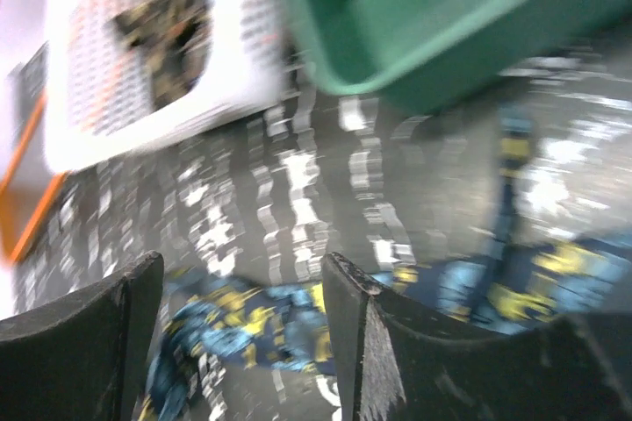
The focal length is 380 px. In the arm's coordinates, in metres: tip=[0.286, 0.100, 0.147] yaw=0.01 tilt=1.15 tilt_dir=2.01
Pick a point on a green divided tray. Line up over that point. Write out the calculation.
Green divided tray: at (408, 39)
Going straight down, the gripper lands at: (387, 256)
Offset right in the image ~ 0.024 m
Offset up in the image ~ 0.139 m
Image right, in the arm's axes = (cos(yaw), sin(yaw)) = (cos(0.01), sin(0.01)) = (1.000, 0.010)
Image up, in the arm's axes = (-sin(yaw), cos(yaw)) = (-0.010, 1.000)
Move = offset right * image right + offset up * image up = 0.024 * (1.000, 0.010) + 0.139 * (-0.010, 1.000) = (0.023, 0.139) m
Target = tip + move = (0.286, 0.100) + (0.023, 0.139) = (0.309, 0.239) m
Distance to move = sqrt(0.023**2 + 0.139**2) = 0.141 m
Lined up before moving (within 0.02 m)? 0.141 >= 0.02, so no
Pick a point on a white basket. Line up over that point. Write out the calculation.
White basket: at (240, 85)
Going straight down, the gripper lands at: (387, 256)
Offset right in the image ~ -0.058 m
Offset up in the image ~ 0.110 m
Image right, in the arm's axes = (cos(yaw), sin(yaw)) = (cos(0.01), sin(0.01)) = (1.000, 0.010)
Image up, in the arm's axes = (-sin(yaw), cos(yaw)) = (-0.010, 1.000)
Move = offset right * image right + offset up * image up = -0.058 * (1.000, 0.010) + 0.110 * (-0.010, 1.000) = (-0.059, 0.109) m
Target = tip + move = (0.286, 0.100) + (-0.059, 0.109) = (0.227, 0.209) m
Distance to move = sqrt((-0.059)**2 + 0.109**2) = 0.124 m
Lined up before moving (within 0.02 m)? 0.124 >= 0.02, so no
